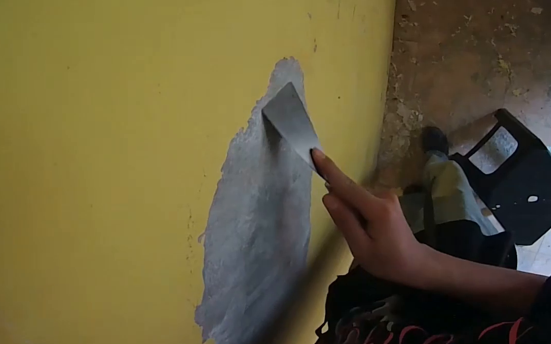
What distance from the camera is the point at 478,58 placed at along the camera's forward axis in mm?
1039

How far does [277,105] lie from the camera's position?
10.57 inches

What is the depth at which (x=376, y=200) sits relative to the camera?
0.285 meters

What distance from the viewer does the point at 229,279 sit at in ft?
0.838

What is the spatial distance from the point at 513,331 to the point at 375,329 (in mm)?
152

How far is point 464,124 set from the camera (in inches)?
45.37

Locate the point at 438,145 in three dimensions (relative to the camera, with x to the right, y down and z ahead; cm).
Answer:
(69.3, -11.7, 121.8)

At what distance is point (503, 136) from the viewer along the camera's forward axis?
3.520 feet

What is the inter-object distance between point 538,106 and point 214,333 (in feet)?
4.708

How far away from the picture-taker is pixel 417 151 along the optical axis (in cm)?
126.6

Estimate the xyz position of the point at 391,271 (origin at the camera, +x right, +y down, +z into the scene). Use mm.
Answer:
(115, 99, 288)

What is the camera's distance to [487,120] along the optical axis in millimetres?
1088

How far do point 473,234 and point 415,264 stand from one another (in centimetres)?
22.3

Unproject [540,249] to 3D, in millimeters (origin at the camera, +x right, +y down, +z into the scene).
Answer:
(1313, 383, 1114)

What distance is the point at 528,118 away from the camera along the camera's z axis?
1.008m
